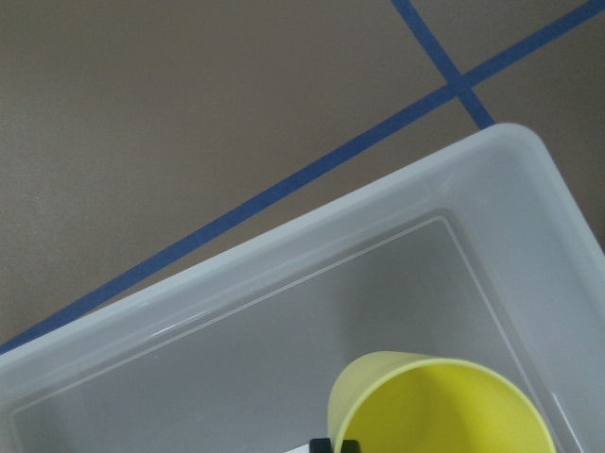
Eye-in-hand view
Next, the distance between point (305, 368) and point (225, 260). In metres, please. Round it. I get 0.12 metres.
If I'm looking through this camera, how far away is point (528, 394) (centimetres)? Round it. The camera is 24 centimetres from point (528, 394).
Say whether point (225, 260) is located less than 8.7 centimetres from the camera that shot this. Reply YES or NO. NO
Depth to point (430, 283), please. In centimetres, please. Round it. That's 25 centimetres.
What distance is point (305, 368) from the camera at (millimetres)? The camera is 253 millimetres from point (305, 368).
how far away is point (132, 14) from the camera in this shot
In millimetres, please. Around 298 millimetres.
